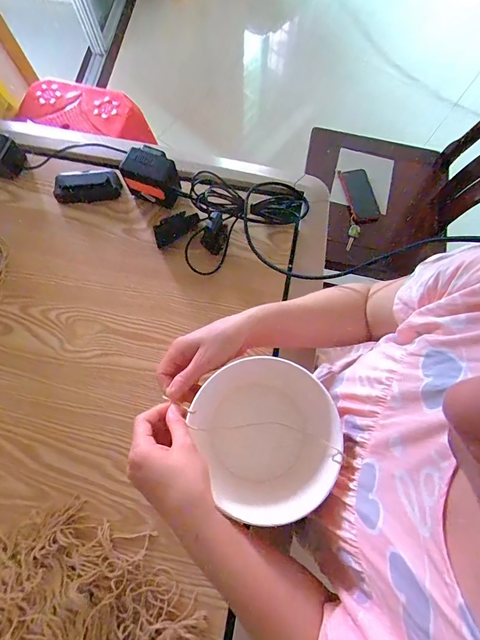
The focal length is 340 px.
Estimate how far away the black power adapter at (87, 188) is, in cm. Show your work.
Endpoints: (54, 187), (122, 185)
Physical size ≈ 11.7 cm
Apparent size = √((122 − 54)² + (187 − 185)²) = 68 px
Depth = focal length × physical size / apparent size = 340 × 11.7 / 68 = 58.5 cm
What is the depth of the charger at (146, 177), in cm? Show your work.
Endpoints: (122, 162), (181, 190)
Physical size ≈ 10.7 cm
Apparent size = √((181 − 122)² + (190 − 162)²) = 65 px
Depth = focal length × physical size / apparent size = 340 × 10.7 / 65 = 56.0 cm
